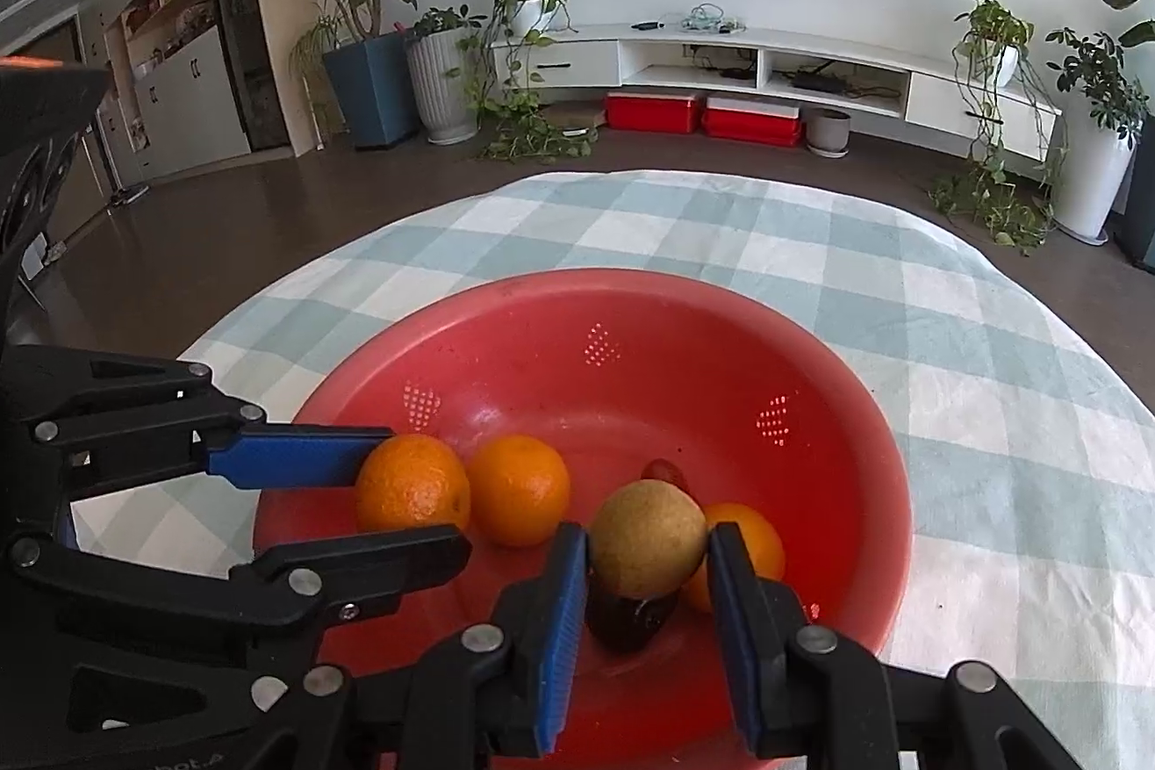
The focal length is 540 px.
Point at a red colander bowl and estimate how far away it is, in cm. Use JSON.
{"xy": [626, 369], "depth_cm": 22.4}
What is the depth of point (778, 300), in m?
0.29
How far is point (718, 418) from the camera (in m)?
0.21
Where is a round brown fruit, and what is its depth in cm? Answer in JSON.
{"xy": [645, 531], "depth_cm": 11.4}
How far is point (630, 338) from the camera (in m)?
0.22
